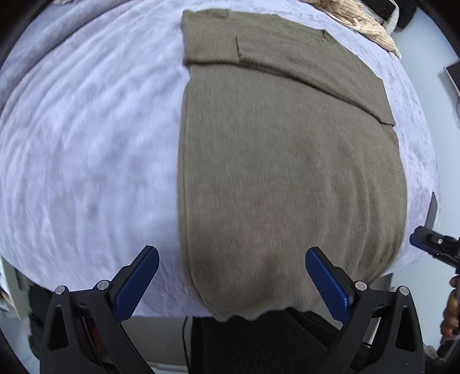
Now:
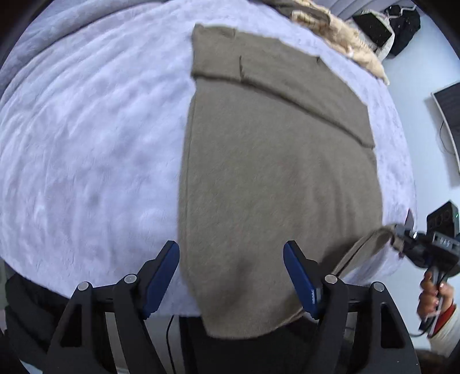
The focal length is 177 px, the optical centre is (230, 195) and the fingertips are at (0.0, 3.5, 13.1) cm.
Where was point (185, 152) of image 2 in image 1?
[181, 148]
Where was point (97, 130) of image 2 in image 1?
[90, 138]
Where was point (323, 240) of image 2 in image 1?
[344, 235]
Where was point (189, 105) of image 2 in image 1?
[182, 95]
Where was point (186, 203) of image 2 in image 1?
[185, 205]
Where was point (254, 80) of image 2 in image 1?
[254, 60]
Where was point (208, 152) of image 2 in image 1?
[207, 145]
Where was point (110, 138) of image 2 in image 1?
[103, 144]
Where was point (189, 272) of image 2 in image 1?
[193, 278]
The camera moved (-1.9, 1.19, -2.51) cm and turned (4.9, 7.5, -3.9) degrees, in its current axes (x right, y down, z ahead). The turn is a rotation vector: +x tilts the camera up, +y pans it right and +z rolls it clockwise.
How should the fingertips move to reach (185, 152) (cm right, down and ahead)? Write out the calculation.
In image 1: (181, 148)
Lens distortion: small
Without the rotation = (181, 148) rotated by (-4.9, -7.5, 3.9) degrees = (159, 158)
Parallax in x = 159 - 185 = -26 px
Pixels from centre = 159 - 230 = -71 px
Depth = (focal length × move right - pixels from centre × move ahead) / parallax = (177 × (-1.9) - (-71) × (-2.51)) / (-26) = (-336.3 - 178.21) / (-26) = -514.51 / (-26) = 19.8 cm
Right of the camera ≈ -5.3 cm
Down from the camera ≈ -5.0 cm
Offset = (right, down, depth) - fingertips = (-5.3, -5.0, 19.8) - (0.0, 3.5, 13.1) = (-5.3, -8.5, 6.7) cm
Between the fingers? no
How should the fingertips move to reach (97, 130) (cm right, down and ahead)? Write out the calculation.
In image 1: (90, 138)
Lens distortion: too large to triangulate
Depth ≈ 16.5 cm
Right of the camera ≈ -16.8 cm
Down from the camera ≈ -8.3 cm
Offset = (right, down, depth) - fingertips = (-16.8, -8.3, 16.5) - (0.0, 3.5, 13.1) = (-16.8, -11.8, 3.4) cm
Between the fingers? no
